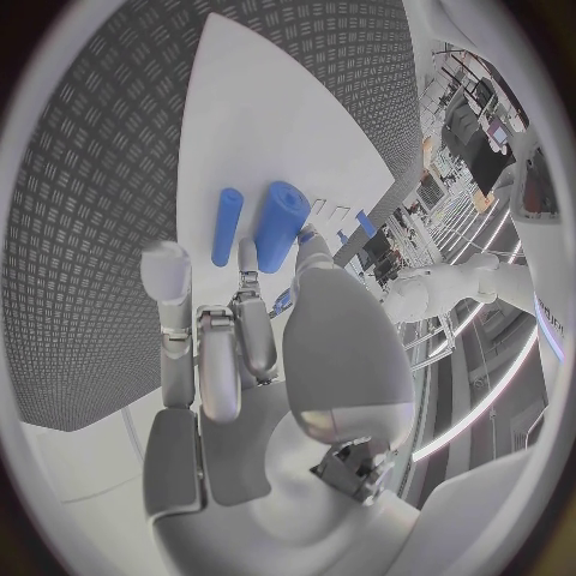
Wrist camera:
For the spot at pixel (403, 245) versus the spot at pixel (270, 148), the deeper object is the spot at pixel (403, 245).
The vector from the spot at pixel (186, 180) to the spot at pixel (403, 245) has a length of 139 cm.
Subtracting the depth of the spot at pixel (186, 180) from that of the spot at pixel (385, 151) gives 10 cm.
